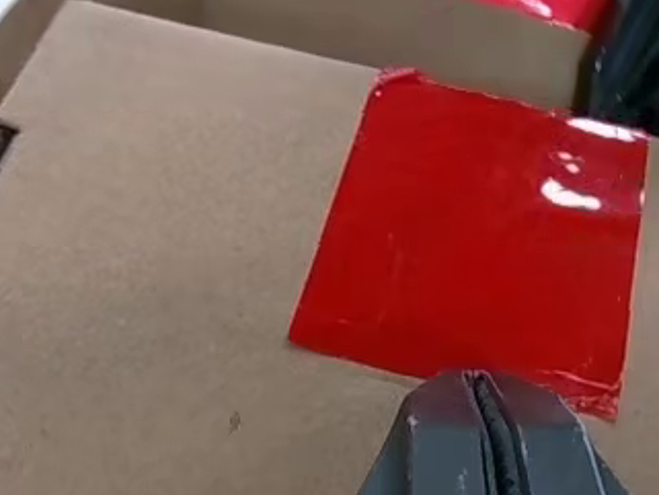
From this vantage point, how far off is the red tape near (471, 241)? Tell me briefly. It's 11.6 cm away.
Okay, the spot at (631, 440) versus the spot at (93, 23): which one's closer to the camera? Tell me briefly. The spot at (631, 440), I think.
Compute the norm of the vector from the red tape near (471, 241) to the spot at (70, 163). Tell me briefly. Around 5.9 cm.
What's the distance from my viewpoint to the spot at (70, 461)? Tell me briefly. Roughly 10.0 cm from the viewpoint.
